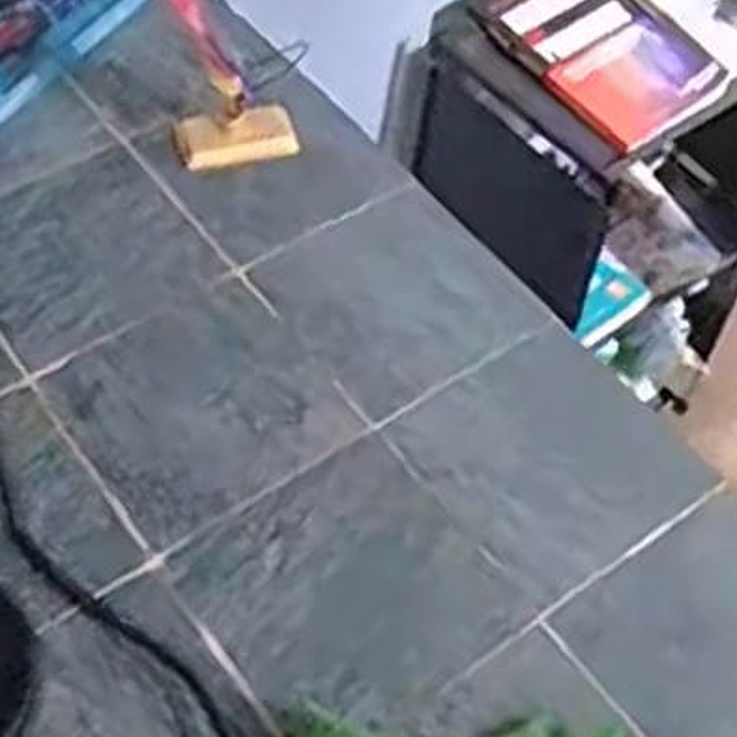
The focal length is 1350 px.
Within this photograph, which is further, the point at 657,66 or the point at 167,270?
the point at 657,66

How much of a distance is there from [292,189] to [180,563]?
1.011 ft

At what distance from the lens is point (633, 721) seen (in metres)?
0.732

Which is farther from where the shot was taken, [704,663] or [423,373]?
[423,373]

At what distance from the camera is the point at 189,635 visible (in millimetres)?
740

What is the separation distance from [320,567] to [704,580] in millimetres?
216

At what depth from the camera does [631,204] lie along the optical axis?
1.783 meters

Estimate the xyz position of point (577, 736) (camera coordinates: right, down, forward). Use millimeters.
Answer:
(107, 185, 721)

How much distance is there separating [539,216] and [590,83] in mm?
149

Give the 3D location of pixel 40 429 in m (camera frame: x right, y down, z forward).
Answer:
(-0.197, 0.035, 0.823)

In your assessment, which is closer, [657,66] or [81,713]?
[81,713]

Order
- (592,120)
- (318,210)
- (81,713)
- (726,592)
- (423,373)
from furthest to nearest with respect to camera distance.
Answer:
(592,120)
(318,210)
(423,373)
(726,592)
(81,713)

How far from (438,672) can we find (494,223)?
770 mm

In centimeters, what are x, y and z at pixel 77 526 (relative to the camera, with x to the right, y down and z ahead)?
(-16.3, 8.7, 77.9)

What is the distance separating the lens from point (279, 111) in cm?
96.4

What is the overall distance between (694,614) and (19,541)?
377 mm

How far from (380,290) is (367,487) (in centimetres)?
15.9

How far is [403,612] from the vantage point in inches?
29.76

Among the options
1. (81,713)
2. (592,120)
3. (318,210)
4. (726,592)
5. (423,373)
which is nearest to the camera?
(81,713)

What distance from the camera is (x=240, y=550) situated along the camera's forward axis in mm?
774

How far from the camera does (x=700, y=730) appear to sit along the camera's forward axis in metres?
0.732

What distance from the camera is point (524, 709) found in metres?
0.731

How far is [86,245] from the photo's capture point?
90.9 centimetres
